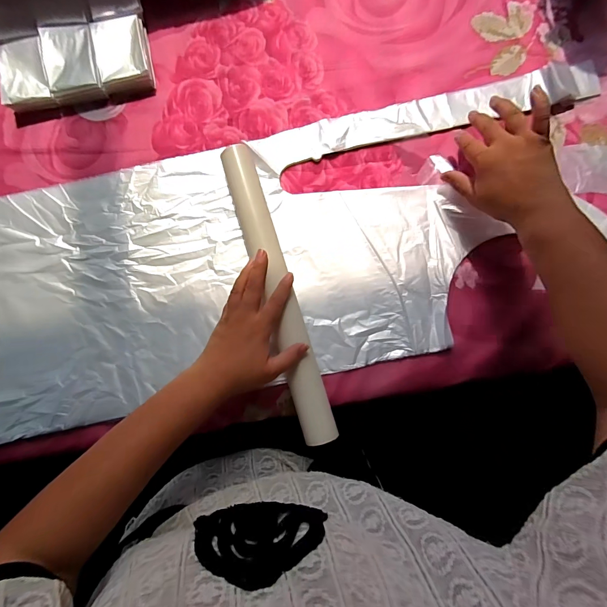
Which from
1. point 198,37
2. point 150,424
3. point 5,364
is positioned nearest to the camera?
point 150,424

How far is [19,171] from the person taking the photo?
424 mm

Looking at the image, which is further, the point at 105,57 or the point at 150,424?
the point at 105,57

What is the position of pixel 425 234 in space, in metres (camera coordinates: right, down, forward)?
(0.149, -0.084, 0.426)

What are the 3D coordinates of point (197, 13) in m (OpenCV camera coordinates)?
(-0.144, -0.388, 0.451)

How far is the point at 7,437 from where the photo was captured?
0.382 metres

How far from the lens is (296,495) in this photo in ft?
1.108

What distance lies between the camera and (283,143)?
1.424ft

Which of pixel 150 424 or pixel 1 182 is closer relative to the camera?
pixel 150 424

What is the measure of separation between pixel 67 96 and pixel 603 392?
2.163 ft

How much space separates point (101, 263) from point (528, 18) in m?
0.630

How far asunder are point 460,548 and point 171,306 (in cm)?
36.7

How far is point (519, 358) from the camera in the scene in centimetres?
41.2

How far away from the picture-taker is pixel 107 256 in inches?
16.22

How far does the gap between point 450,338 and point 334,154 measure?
0.888ft

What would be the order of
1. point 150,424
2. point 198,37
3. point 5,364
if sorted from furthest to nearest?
1. point 198,37
2. point 5,364
3. point 150,424

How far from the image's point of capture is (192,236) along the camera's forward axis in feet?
1.390

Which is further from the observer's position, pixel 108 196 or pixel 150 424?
pixel 108 196

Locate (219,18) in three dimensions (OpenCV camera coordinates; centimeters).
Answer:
(-11.4, -38.1, 45.2)

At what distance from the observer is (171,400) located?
0.308 meters

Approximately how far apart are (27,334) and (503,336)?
1.906 feet

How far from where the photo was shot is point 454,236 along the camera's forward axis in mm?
426

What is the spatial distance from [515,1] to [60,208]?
64.5 centimetres
